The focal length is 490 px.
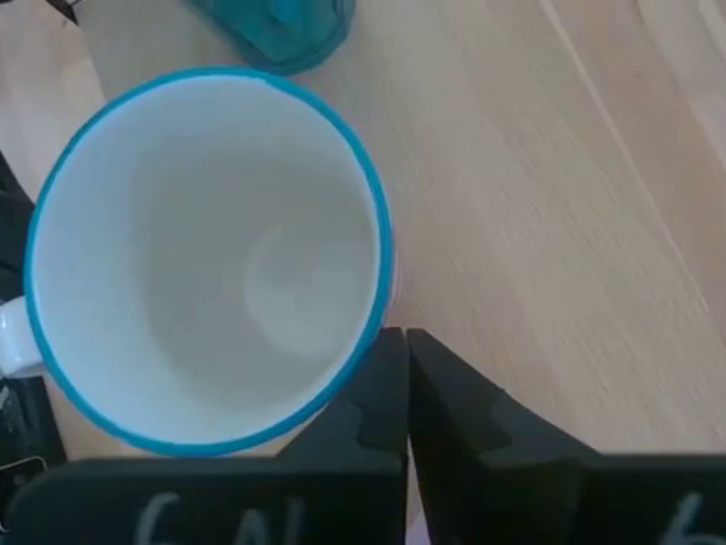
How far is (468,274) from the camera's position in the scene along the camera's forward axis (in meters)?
0.196

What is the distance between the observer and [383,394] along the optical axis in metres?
0.072

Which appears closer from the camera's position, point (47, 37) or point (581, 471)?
point (581, 471)

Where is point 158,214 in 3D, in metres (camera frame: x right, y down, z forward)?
(-0.050, -0.014, 0.119)

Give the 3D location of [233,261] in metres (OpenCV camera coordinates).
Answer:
(-0.036, -0.003, 0.136)

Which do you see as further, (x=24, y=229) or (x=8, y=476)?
(x=8, y=476)

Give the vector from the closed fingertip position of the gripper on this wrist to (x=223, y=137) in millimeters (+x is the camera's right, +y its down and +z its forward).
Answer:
(-42, -50, 2)

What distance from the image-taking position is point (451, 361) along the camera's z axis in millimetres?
86

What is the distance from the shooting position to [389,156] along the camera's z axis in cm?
20.7

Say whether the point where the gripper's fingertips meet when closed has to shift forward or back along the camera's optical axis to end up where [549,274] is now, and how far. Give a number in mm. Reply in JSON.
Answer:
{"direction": "forward", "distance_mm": 81}

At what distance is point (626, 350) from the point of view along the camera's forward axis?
7.22 inches

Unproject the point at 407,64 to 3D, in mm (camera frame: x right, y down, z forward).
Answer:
(19, -89, 209)

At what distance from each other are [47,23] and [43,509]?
52.1cm

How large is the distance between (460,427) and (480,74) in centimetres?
17.4

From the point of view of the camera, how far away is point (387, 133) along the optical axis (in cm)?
20.8

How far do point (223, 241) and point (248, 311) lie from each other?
2.0 cm

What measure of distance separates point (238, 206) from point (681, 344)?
31.1 cm

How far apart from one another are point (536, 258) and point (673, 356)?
0.633 ft

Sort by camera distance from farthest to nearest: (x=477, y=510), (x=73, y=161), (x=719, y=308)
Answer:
(x=719, y=308), (x=73, y=161), (x=477, y=510)

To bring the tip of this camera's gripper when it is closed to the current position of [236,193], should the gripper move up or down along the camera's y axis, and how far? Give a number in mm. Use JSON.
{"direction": "up", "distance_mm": 39}

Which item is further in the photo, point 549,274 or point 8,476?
point 8,476

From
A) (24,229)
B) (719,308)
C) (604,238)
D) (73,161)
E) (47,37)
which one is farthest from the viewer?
(47,37)

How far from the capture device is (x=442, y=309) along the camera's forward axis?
0.197 meters

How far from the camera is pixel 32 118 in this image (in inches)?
16.44

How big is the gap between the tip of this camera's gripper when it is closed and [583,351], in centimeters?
10.7

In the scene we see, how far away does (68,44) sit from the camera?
419mm

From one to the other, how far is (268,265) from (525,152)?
4.62 inches
